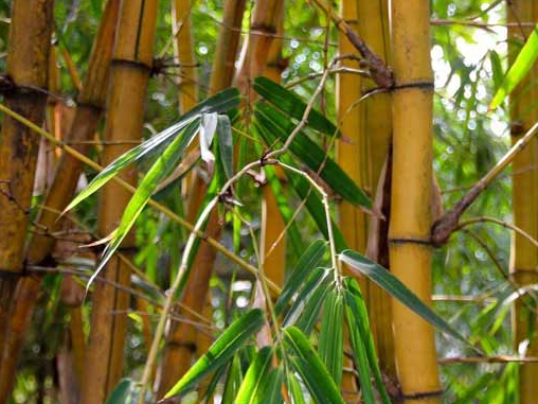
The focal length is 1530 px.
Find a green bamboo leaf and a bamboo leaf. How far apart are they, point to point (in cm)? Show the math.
Green bamboo leaf: at (161, 141), depth ≈ 193.6 cm
Bamboo leaf: at (146, 191), depth ≈ 187.5 cm
Offset across the image ≈ 6.3 cm
Depth offset = 193.6 - 187.5 = 6.1 cm
Distance = √(offset across the image² + depth offset²) = √(6.3² + 6.1²) = 8.8 cm
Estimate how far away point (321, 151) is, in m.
2.121
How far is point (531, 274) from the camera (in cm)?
282.4
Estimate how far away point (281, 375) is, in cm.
170.7
